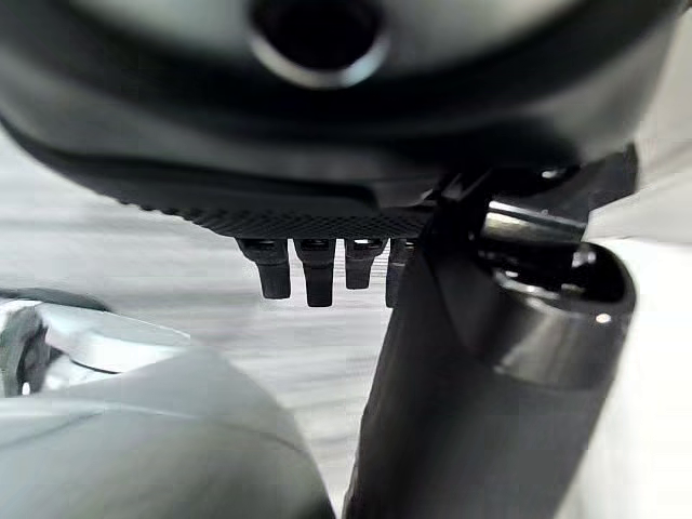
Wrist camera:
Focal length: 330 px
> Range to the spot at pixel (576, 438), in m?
0.067 meters
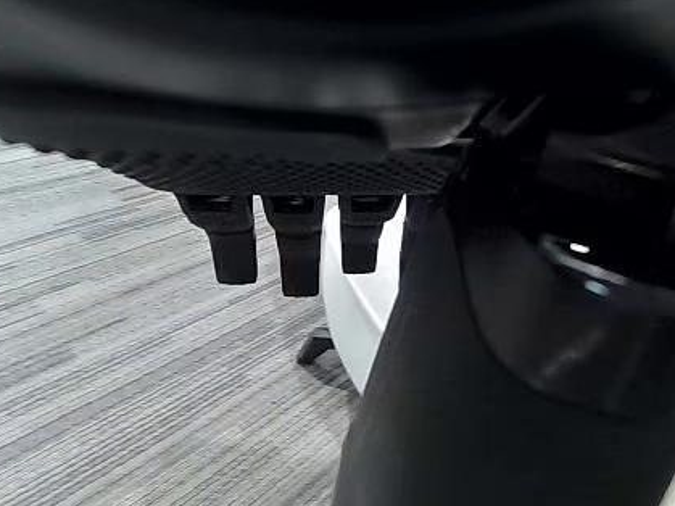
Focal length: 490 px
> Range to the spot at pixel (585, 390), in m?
0.060 meters
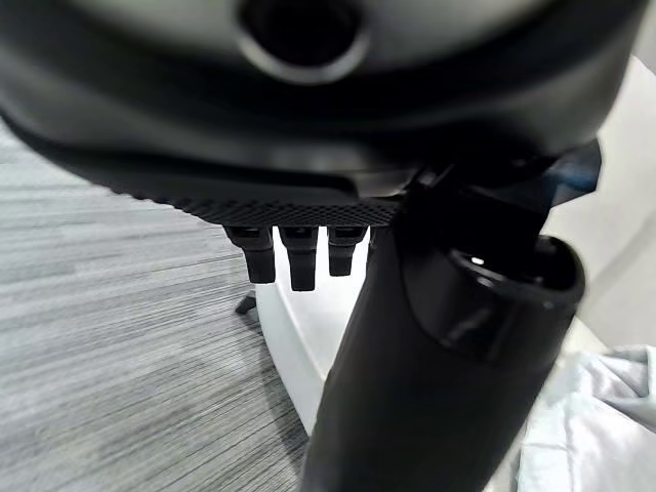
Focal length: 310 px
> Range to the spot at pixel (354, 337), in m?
0.085 meters
